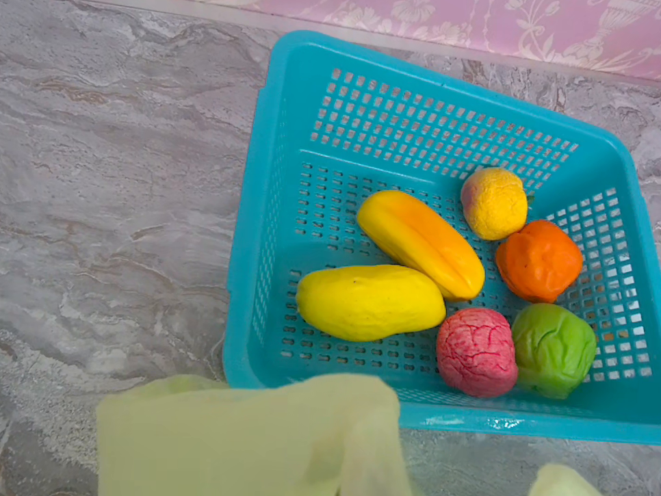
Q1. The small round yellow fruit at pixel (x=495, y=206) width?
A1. 5.9 centimeters

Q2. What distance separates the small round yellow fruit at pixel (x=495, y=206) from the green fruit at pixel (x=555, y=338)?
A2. 11.9 centimeters

